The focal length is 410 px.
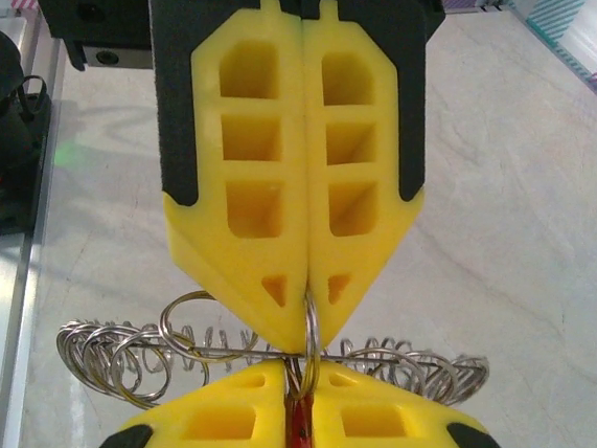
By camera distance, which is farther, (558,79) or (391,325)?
(558,79)

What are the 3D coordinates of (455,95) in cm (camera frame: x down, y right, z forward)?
(-17.1, 21.0, 55.1)

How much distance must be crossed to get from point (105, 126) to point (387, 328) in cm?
37.9

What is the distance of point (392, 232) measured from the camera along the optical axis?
0.271 ft

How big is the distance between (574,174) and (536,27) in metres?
0.363

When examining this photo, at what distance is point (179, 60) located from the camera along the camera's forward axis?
6.9 cm

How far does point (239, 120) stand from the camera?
0.073 meters

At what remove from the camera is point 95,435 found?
28.7 cm

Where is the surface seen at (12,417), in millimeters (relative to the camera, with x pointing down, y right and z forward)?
(139, -207, 289)

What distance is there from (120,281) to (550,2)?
2.519 ft

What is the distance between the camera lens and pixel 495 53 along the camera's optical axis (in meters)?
0.621

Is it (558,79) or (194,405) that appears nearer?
(194,405)

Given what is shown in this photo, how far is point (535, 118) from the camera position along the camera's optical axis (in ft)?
1.755

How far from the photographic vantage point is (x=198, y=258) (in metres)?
0.072

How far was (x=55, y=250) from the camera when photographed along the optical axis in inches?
14.58

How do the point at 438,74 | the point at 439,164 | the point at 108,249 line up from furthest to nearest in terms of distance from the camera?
the point at 438,74 → the point at 439,164 → the point at 108,249

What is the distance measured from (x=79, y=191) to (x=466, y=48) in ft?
1.872

